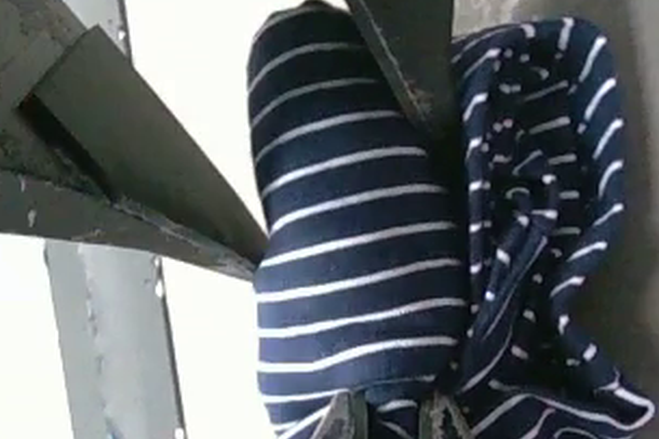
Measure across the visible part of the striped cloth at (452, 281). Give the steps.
Physical size ≈ 6.1 cm
Endpoints: (258, 301), (593, 268)
Size in the image = √((593 − 258)² + (301 − 268)²) = 337 px
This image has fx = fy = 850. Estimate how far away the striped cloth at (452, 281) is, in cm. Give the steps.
Distance from the camera = focal length × physical size / size in the image = 850 × 6.1 / 337 = 15.4 cm
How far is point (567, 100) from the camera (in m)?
0.149
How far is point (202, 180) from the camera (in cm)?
16.3
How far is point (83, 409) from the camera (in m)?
0.377
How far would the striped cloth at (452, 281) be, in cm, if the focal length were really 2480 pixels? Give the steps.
Distance from the camera = focal length × physical size / size in the image = 2480 × 6.1 / 337 = 44.9 cm
